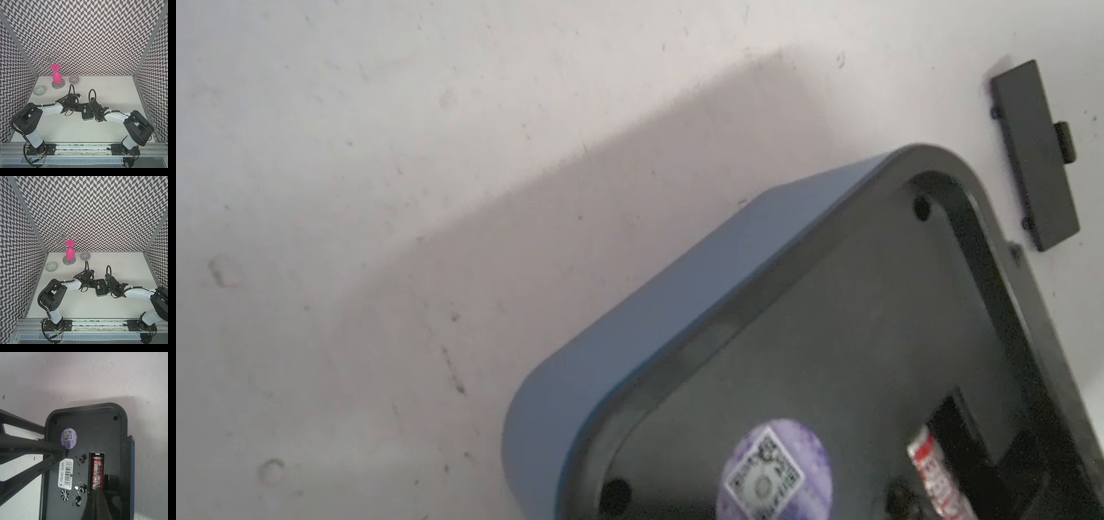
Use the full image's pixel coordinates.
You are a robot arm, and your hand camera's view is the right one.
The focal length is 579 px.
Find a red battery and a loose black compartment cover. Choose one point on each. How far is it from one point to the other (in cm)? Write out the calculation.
Red battery: at (956, 515), depth: about 11.6 cm
Loose black compartment cover: at (1034, 153), depth: about 17.7 cm
Gap across the image: about 9.5 cm
Depth gap = 17.7 - 11.6 = 6.1 cm
Distance = sqrt(gap across the image^2 + depth gap^2) = sqrt(9.5^2 + 6.1^2) = 11.3 cm
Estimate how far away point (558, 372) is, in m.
0.10
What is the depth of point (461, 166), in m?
0.11
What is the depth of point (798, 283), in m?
0.10
